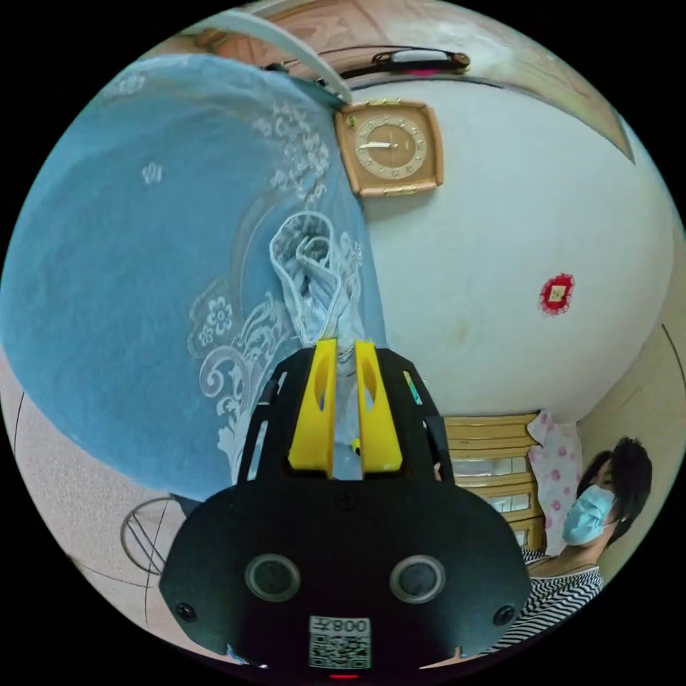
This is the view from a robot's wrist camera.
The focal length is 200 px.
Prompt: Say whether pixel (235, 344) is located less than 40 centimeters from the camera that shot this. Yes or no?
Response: yes

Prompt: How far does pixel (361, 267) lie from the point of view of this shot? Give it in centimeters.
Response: 81.7

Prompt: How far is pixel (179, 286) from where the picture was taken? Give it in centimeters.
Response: 16.8

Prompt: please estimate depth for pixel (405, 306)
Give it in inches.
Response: 47.9

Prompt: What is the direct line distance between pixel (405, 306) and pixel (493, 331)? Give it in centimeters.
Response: 67.3

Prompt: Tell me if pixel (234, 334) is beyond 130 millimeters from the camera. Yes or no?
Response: yes

